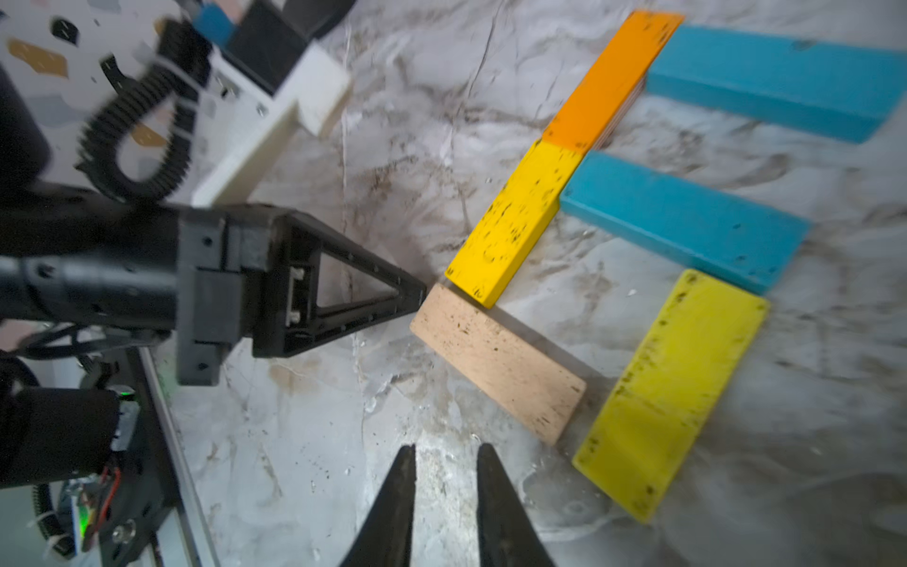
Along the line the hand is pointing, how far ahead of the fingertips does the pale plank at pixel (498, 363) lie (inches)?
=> 2.2 in
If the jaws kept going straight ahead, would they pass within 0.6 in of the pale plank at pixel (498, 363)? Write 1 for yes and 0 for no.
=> 0
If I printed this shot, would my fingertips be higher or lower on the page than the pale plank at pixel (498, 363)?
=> lower
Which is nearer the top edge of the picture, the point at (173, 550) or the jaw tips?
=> the jaw tips
